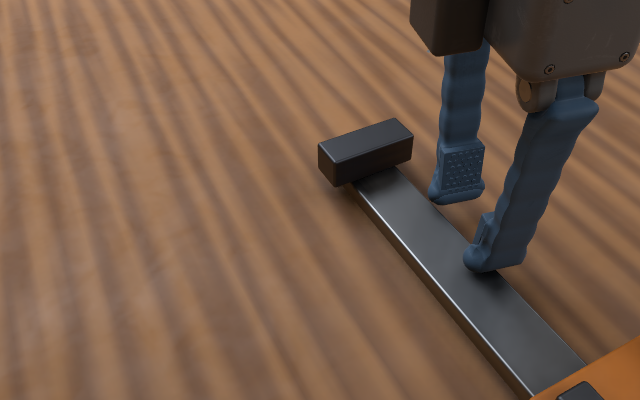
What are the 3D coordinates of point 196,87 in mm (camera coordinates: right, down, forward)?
(-103, -94, 486)

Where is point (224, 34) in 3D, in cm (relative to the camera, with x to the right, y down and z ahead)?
(-9.0, -15.7, 55.1)

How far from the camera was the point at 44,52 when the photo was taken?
20.98 inches

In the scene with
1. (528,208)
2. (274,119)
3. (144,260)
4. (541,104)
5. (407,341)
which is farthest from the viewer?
(274,119)

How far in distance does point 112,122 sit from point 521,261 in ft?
1.039

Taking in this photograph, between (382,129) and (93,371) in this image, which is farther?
(382,129)

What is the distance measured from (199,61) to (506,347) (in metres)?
0.360

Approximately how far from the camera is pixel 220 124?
0.447m

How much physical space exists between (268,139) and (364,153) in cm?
9.5

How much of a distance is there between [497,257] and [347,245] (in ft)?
0.299

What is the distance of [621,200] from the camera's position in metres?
0.379

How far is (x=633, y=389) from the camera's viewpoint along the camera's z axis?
0.762ft

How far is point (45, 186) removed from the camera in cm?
39.9

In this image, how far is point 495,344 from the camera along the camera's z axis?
289 mm

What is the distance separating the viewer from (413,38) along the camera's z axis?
539 millimetres

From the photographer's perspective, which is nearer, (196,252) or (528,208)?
(528,208)

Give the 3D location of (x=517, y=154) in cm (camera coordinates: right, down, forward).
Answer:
(8.6, -2.0, 25.2)

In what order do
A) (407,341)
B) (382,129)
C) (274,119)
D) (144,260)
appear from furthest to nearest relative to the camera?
(274,119)
(382,129)
(144,260)
(407,341)

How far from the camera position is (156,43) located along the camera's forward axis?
541 millimetres

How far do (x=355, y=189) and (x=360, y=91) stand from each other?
13.1cm

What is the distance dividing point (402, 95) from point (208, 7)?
24.4cm

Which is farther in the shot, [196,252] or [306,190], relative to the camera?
[306,190]

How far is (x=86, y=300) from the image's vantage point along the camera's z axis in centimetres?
32.9
